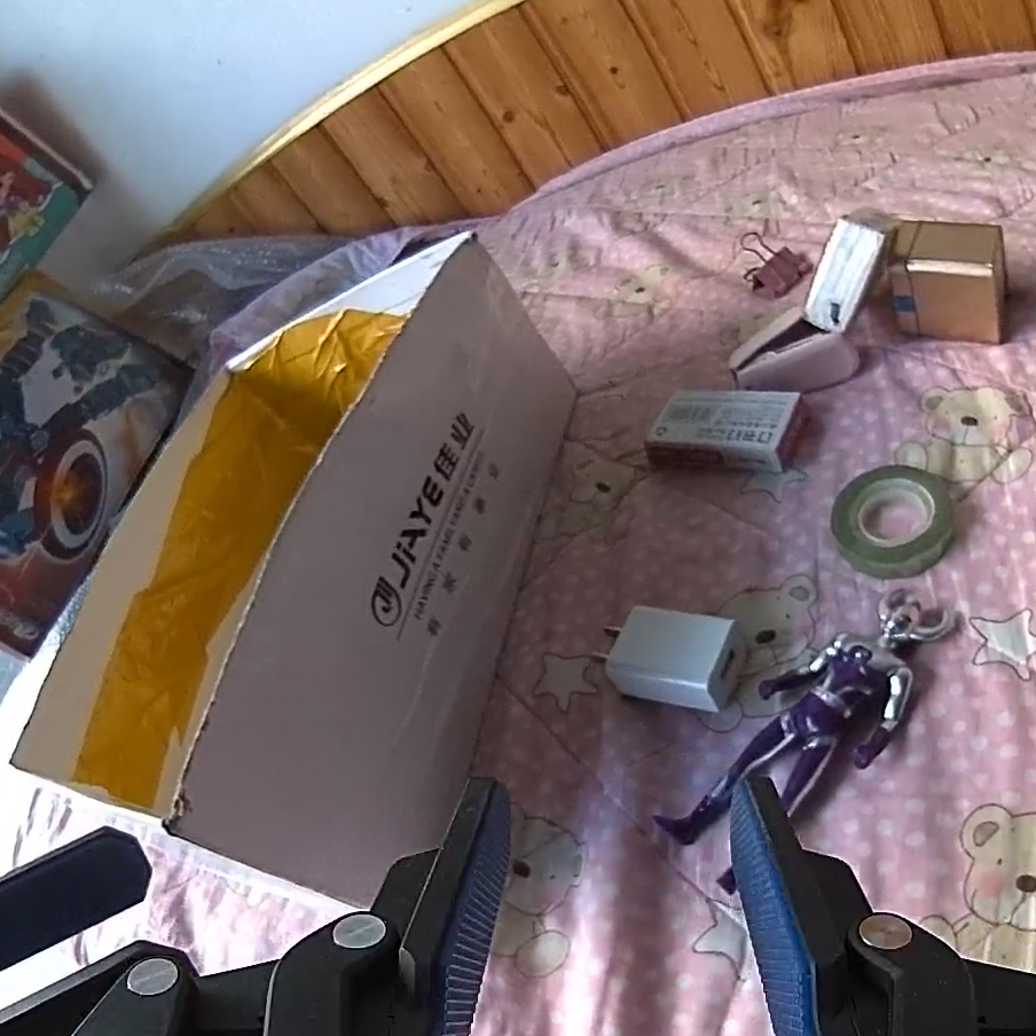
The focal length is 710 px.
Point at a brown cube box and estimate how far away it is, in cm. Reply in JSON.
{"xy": [947, 277], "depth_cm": 26.4}
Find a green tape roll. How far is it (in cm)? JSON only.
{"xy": [891, 519], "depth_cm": 25.9}
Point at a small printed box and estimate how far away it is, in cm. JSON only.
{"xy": [723, 426], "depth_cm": 30.6}
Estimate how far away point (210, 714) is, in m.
0.182
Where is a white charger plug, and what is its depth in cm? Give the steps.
Pixel: (674, 659)
Opposite edges: (612, 644), (738, 669)
Size in pixels = sqrt((738 - 612)**2 + (669 - 644)**2) = 128 px
True size ~ 4.7 cm
Depth = focal length * true size / size in pixels = 710 * 4.7 / 128 = 26.1 cm
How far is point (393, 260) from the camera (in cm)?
72.9
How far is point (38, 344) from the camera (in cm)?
64.6
